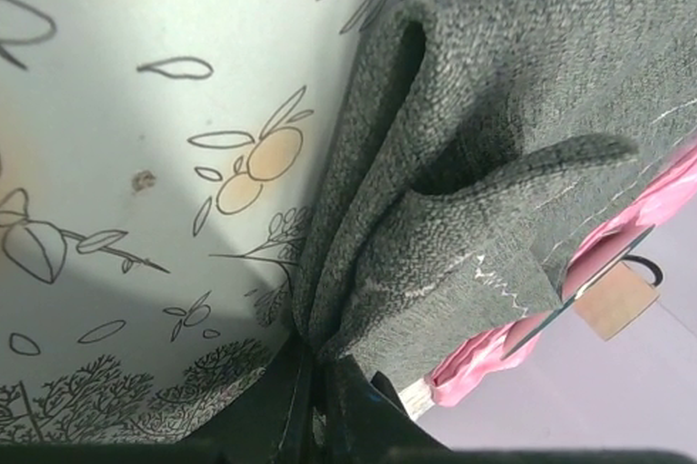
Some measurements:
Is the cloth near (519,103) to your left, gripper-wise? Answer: nope
